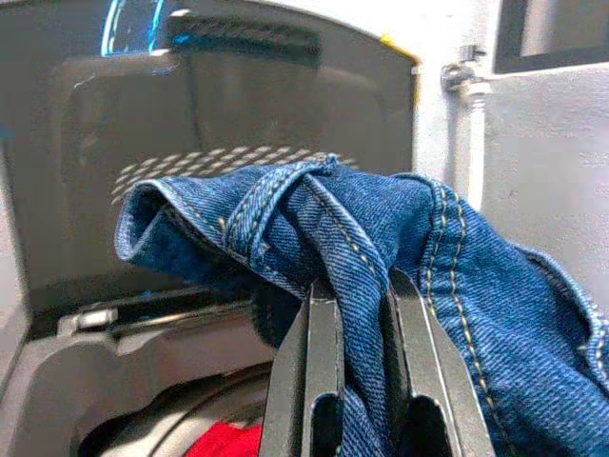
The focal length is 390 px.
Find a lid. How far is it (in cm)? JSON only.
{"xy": [117, 97], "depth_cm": 33.5}
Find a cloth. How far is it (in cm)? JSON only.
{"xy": [295, 223], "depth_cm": 10.7}
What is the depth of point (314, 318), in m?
0.08
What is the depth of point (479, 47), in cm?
70.0
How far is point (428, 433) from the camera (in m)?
0.07
